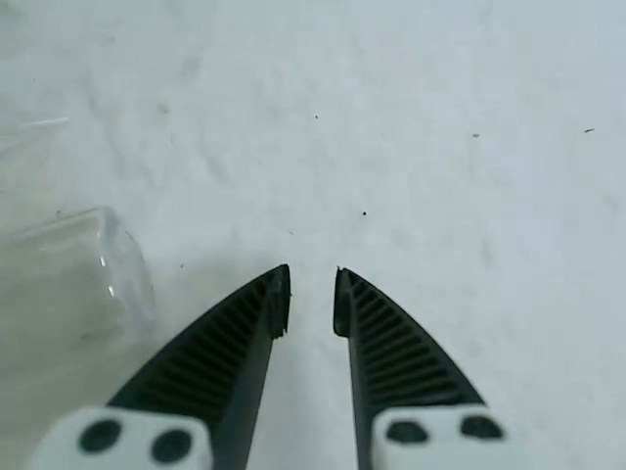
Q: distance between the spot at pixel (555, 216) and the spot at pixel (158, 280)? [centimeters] Best guess: 14.6 cm.
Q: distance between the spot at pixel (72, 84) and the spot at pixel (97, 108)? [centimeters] Best guess: 1.2 cm.
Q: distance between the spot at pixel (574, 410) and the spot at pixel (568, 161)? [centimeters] Best guess: 9.3 cm.
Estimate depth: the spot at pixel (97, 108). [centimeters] It's about 15.5 cm away.
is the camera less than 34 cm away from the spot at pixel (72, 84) yes
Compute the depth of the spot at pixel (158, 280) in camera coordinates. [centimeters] Approximately 14.7 cm.
